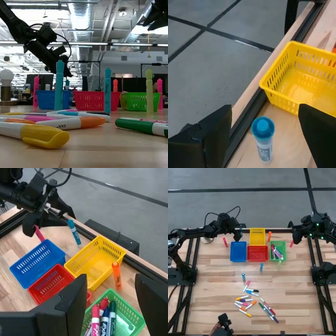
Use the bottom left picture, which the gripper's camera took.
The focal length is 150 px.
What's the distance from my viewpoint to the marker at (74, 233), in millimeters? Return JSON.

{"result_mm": 497}

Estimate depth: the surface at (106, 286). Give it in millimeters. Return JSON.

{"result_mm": 435}

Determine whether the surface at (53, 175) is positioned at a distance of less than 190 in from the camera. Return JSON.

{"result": true}

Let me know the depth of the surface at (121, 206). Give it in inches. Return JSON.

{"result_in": 78.2}

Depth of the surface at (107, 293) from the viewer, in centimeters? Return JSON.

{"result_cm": 36.5}

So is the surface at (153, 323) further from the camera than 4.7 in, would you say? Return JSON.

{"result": false}

